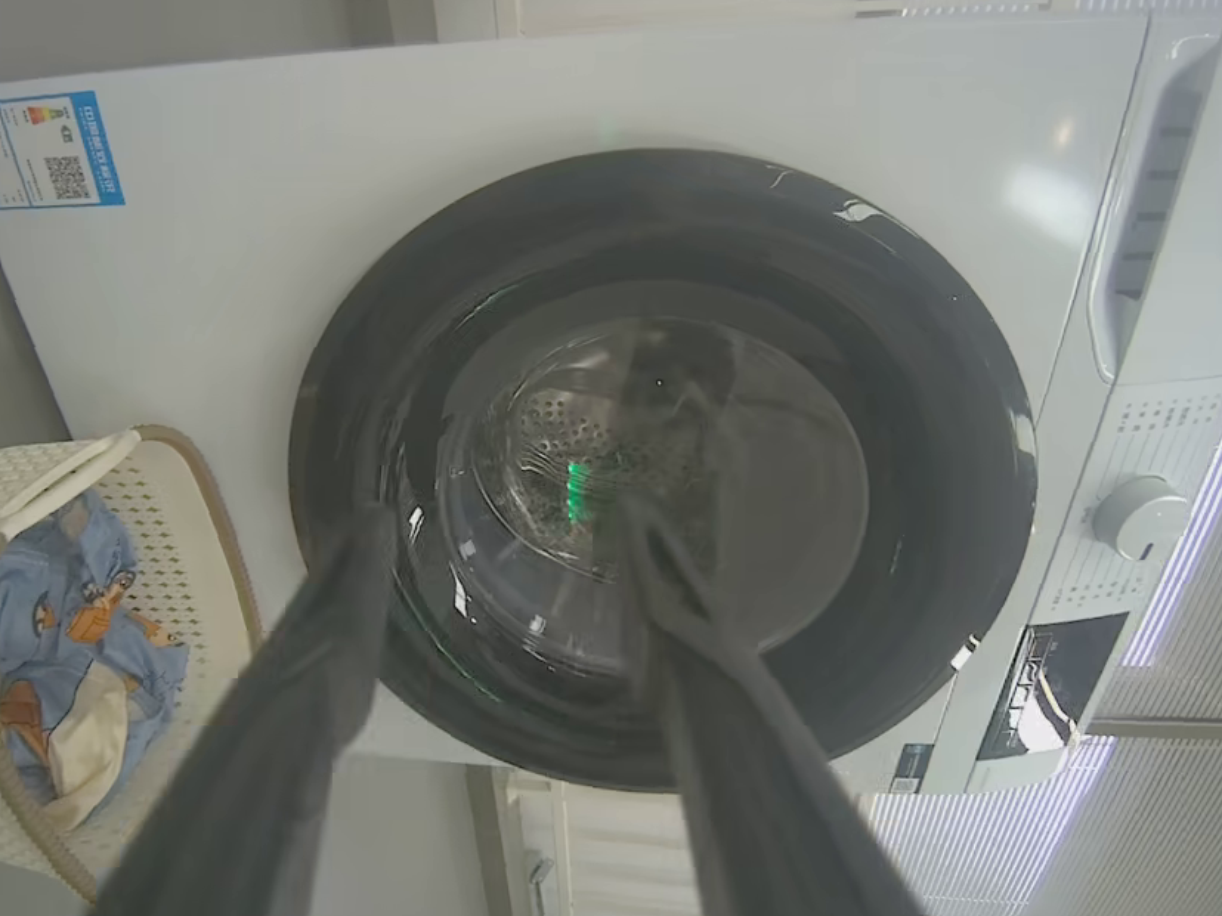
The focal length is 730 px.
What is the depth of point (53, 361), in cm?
52.3
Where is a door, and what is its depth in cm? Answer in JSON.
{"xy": [906, 316], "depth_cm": 39.3}
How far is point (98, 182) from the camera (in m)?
0.450
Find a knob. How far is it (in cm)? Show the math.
Pixel: (1135, 516)
Edges: (1118, 553), (1164, 479)
Size in the image = √((1164 - 1118)² + (553 - 479)²) = 87 px
True size ≈ 5.5 cm
Distance from the camera = focal length × true size / size in the image = 730 × 5.5 / 87 = 46.1 cm
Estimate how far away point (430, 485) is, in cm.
51.6
